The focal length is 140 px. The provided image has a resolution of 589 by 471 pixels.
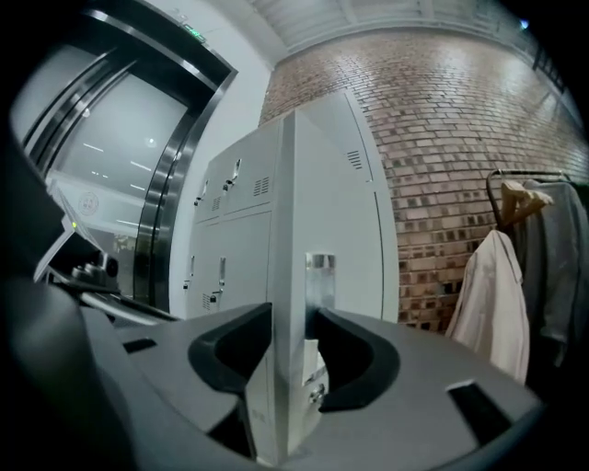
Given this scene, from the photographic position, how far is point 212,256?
20.99 inches

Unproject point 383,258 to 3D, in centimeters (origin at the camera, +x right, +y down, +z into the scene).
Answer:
(17.9, 5.2, 24.9)

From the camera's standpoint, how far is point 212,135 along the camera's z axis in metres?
0.833

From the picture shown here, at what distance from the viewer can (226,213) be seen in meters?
0.535

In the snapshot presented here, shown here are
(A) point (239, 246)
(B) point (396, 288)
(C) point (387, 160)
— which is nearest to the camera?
(B) point (396, 288)

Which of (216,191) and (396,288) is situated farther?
(216,191)

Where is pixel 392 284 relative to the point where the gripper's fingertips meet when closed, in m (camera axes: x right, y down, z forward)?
(0.200, 0.049, 0.125)

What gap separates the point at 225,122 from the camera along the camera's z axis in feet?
3.132

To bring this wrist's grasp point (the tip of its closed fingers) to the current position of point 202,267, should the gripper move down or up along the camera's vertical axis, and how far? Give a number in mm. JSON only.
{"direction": "down", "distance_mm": 104}

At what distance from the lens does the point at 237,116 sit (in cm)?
108.4

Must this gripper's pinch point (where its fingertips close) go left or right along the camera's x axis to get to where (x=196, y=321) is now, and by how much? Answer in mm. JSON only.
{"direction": "left", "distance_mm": 48}

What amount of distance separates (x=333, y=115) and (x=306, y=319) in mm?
558

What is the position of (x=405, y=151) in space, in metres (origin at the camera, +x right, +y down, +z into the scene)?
(0.639, -0.472, 0.605)

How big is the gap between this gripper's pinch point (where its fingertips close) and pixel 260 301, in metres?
0.316

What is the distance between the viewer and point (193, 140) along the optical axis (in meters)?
0.700

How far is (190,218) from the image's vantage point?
701mm

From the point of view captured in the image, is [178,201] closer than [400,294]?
No

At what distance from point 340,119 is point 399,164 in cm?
50.5

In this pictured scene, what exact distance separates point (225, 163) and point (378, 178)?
2.351 feet

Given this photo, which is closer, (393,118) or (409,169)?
(409,169)

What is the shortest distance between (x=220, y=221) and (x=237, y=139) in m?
0.989

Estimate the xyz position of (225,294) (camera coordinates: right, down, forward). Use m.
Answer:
(-0.254, 0.227, 0.452)

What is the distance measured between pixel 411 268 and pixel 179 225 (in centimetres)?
120.6

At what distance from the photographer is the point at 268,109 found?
136.1cm

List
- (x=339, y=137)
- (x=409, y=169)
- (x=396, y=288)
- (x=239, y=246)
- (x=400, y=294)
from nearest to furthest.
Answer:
(x=396, y=288)
(x=339, y=137)
(x=239, y=246)
(x=400, y=294)
(x=409, y=169)

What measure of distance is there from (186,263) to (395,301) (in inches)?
36.05

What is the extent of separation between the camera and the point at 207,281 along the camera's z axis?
0.522 meters
